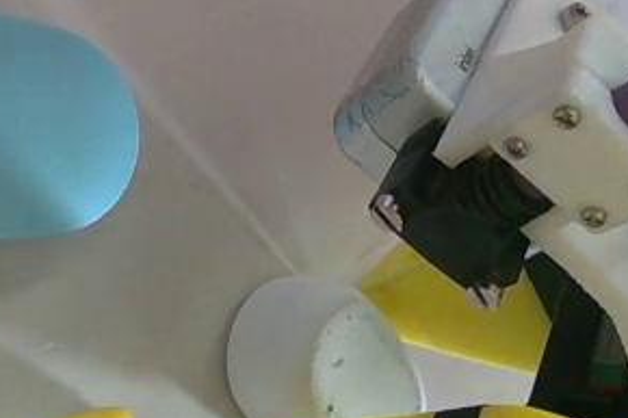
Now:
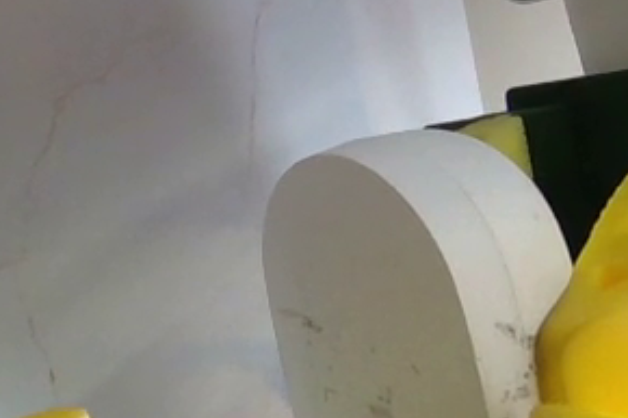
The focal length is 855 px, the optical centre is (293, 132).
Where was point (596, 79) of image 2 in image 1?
moved
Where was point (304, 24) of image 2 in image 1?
out of view
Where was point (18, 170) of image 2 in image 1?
hidden
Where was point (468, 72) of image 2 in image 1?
out of view
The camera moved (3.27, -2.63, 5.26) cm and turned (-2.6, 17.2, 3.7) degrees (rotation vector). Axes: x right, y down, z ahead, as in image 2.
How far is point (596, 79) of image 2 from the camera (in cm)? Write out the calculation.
Same point in image 1: it moved, so can't triangulate
Depth ≈ 17.2 cm
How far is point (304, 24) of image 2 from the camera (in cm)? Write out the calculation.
Same point in image 1: out of view, so can't triangulate
Depth ≈ 38.5 cm
